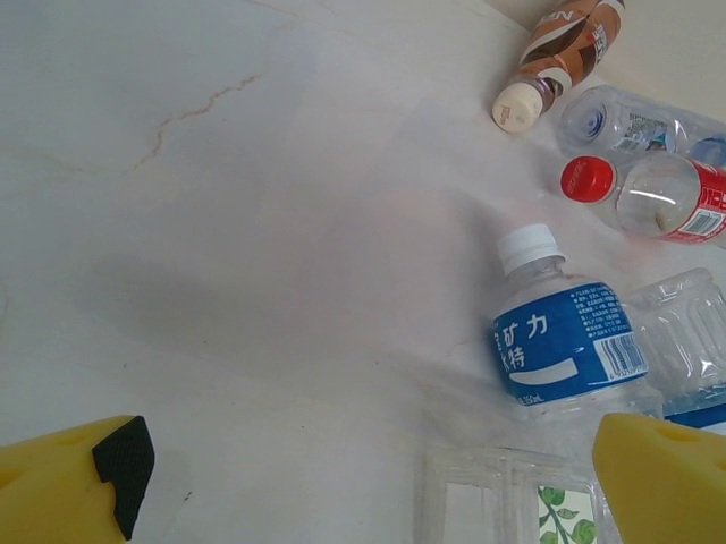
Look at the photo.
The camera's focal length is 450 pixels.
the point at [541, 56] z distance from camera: 33 cm
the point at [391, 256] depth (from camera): 25 cm
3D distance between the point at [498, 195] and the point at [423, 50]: 13 cm
